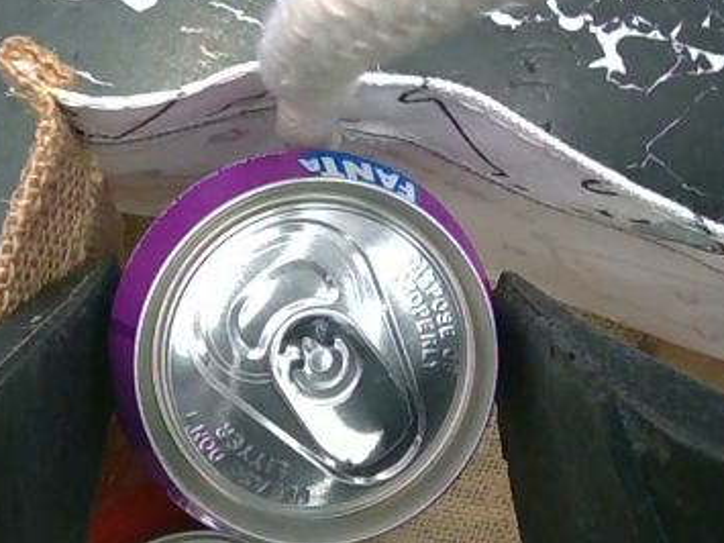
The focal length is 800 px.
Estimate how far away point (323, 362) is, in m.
0.117
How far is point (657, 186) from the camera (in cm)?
29.8
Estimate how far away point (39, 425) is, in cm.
10.5
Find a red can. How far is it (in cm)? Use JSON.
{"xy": [133, 509], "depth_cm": 15.3}
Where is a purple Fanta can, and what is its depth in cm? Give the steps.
Position in the image: (304, 348)
Opposite edges: (111, 349), (494, 349)
Apparent span = 494 − 111 = 383 px
Real span ≈ 5.7 cm
Distance from the camera = focal length × real span / apparent span = 800 × 5.7 / 383 = 11.9 cm
